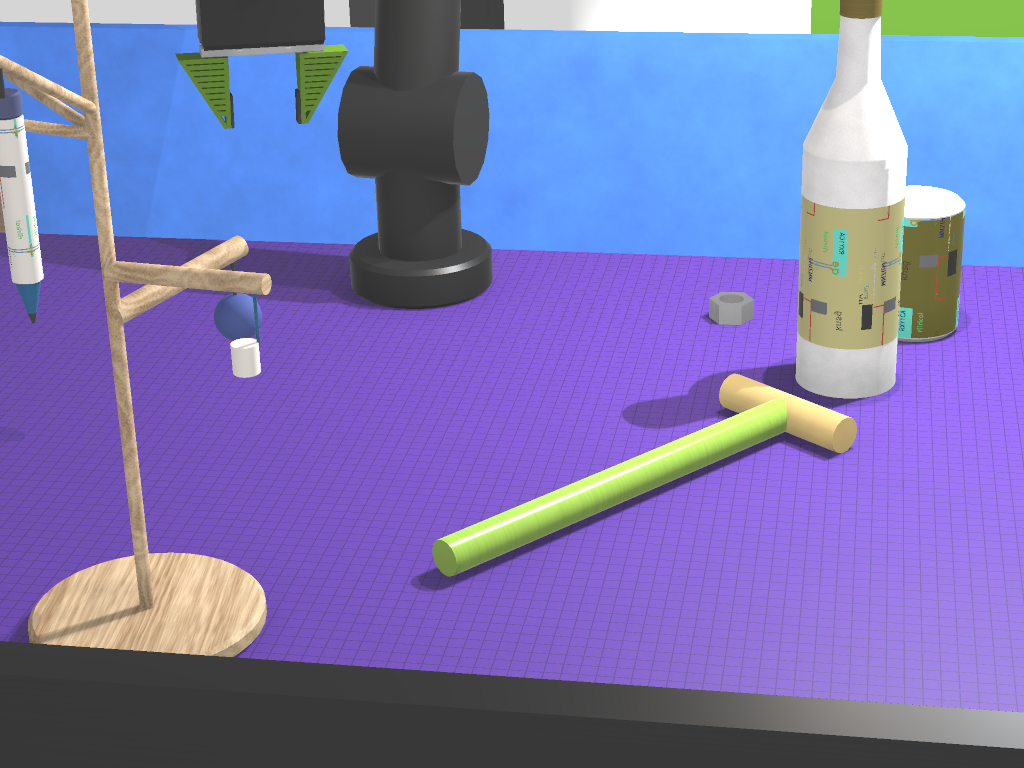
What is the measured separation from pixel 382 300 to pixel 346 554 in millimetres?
442

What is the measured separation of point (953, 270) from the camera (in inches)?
63.27

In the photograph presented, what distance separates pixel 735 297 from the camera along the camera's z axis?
1.69 metres

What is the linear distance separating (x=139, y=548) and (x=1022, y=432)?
645 mm

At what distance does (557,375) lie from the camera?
158.2cm

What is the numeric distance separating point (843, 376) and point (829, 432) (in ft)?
0.34

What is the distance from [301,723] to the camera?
2.102 feet

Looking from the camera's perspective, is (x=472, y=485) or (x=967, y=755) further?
(x=472, y=485)

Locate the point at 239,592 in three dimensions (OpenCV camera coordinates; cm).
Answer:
(-16.8, 12.9, 124.9)

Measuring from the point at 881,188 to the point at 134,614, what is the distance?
0.62 m

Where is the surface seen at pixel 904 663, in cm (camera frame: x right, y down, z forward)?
(22.9, 16.3, 117.9)

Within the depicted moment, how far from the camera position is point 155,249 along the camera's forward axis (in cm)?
187.8

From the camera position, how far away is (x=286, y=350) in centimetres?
164.4

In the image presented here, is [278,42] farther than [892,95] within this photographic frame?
No

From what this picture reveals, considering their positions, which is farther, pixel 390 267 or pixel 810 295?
pixel 390 267

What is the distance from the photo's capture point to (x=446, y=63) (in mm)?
1682

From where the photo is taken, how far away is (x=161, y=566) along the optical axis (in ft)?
4.21
